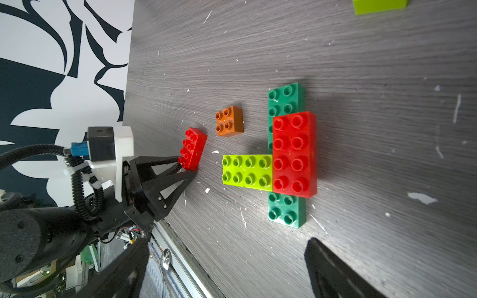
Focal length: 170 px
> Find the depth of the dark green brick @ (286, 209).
Depth: 161 mm.
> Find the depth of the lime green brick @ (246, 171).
Depth: 173 mm.
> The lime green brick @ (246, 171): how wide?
That'd be about 31 mm.
